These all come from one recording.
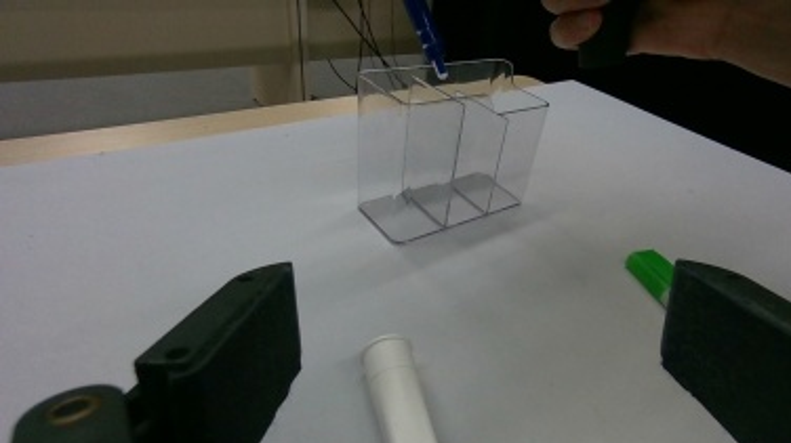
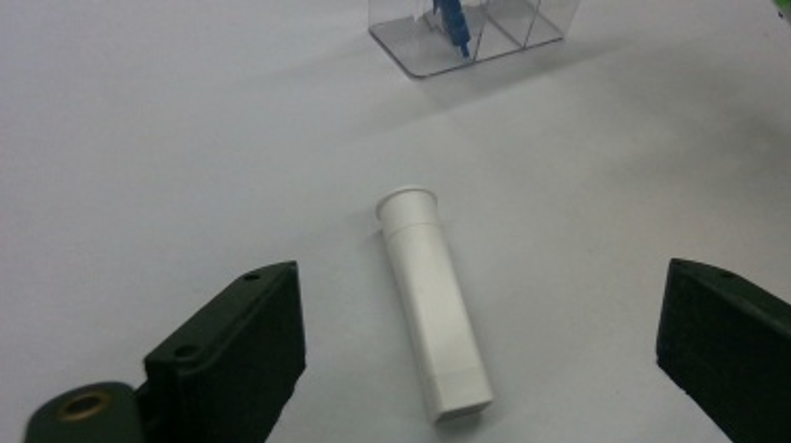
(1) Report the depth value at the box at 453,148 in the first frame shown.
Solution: I'd estimate 29.4 centimeters.
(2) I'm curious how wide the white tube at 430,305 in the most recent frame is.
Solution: Looks like 2.2 centimeters.
